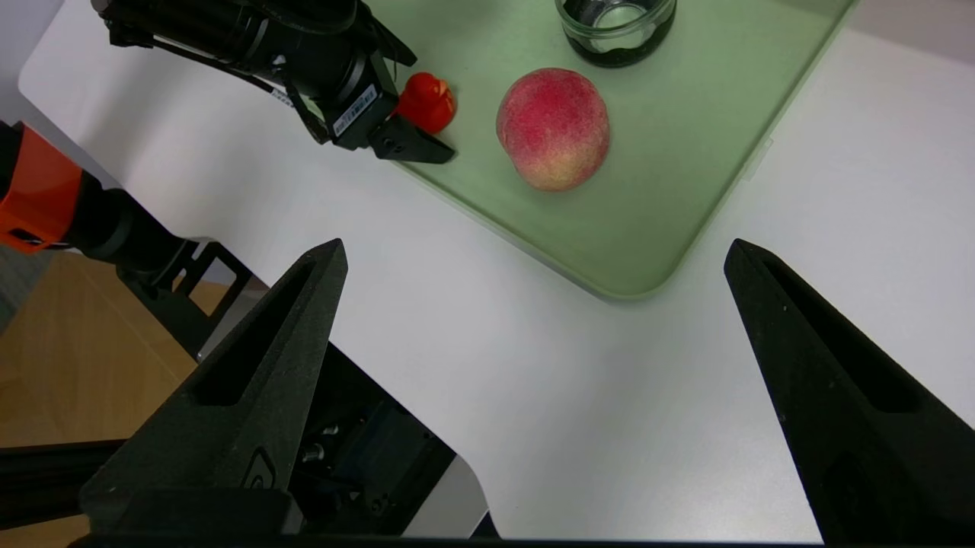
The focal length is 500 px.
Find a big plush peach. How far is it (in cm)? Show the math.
Location: (553, 122)
Edges: (525, 76), (586, 180)
Size in pixels = √((586 − 525)² + (180 − 76)²) = 121 px
Real size ≈ 7.4 cm
Distance from the camera = focal length × real size ÷ size in pixels = 500 × 7.4 ÷ 121 = 30.6 cm
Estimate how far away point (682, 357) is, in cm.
30.1
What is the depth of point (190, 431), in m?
0.068
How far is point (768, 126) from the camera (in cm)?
31.2
